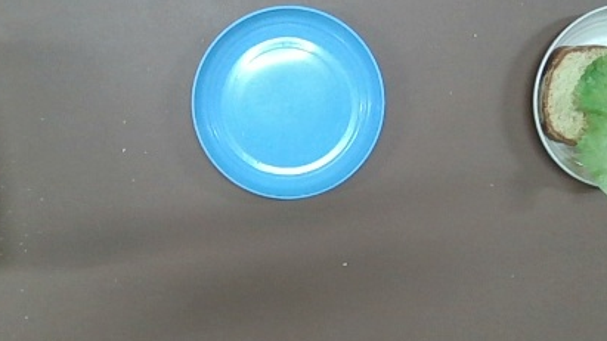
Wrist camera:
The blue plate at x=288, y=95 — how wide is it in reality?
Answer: About 19.7 cm.
